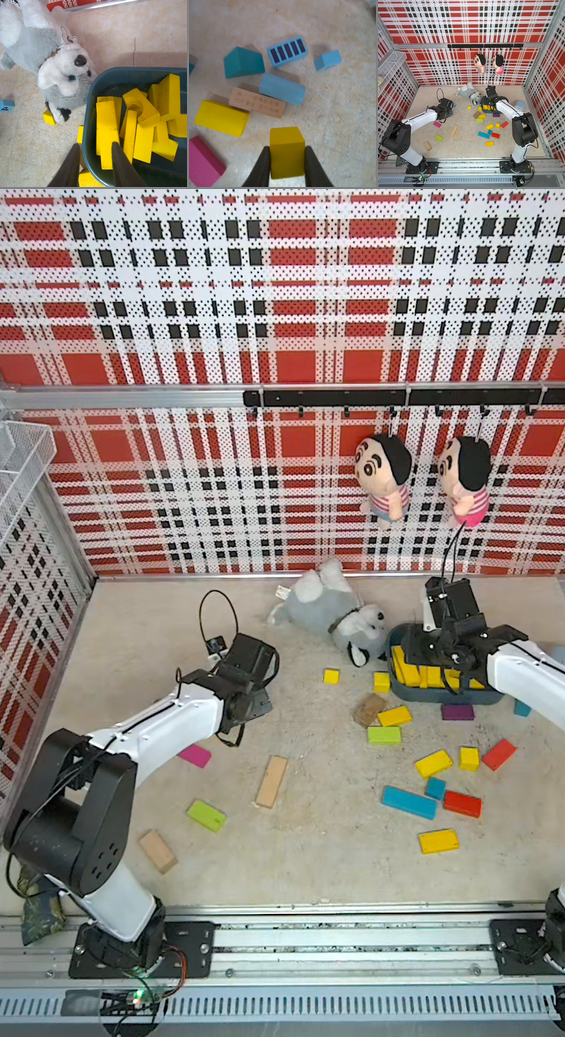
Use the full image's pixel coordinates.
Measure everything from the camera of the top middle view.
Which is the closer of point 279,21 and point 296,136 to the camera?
point 296,136

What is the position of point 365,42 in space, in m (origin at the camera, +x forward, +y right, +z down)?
(0.187, 0.155, -0.088)

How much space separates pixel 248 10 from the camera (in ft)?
0.560

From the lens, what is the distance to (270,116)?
14.8 cm

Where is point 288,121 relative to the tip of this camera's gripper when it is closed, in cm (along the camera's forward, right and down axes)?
(6.9, 0.6, -0.9)

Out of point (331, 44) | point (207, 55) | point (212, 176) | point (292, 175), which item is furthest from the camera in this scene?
point (331, 44)

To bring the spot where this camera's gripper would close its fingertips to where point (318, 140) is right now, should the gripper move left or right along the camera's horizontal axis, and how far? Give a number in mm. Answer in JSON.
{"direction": "right", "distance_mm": 54}

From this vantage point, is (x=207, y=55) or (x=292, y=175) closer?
(x=292, y=175)

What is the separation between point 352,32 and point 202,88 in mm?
264

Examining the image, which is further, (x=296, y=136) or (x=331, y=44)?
(x=331, y=44)

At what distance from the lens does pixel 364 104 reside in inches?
7.03

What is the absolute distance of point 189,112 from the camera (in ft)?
0.498

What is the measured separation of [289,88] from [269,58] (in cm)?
6.1

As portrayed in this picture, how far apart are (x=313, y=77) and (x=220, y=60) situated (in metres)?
0.148

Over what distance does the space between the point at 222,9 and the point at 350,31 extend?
21.9cm

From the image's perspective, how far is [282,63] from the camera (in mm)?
160

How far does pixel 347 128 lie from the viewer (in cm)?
17.2

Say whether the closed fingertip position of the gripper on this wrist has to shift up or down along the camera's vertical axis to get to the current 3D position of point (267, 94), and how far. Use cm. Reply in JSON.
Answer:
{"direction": "up", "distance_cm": 4.9}

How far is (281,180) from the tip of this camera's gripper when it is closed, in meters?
0.095

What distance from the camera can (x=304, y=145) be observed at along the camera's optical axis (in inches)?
3.14

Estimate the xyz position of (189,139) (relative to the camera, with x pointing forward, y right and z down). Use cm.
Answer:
(13.7, -11.6, 5.4)

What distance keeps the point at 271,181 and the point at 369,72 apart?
9.29 inches

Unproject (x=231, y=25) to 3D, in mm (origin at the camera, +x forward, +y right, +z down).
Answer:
(167, -78, -99)

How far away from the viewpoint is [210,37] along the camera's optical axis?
6.39 inches

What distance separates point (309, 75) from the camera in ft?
0.568

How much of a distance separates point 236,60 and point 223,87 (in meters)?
0.048

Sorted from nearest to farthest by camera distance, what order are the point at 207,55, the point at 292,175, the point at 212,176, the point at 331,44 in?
the point at 292,175, the point at 212,176, the point at 207,55, the point at 331,44
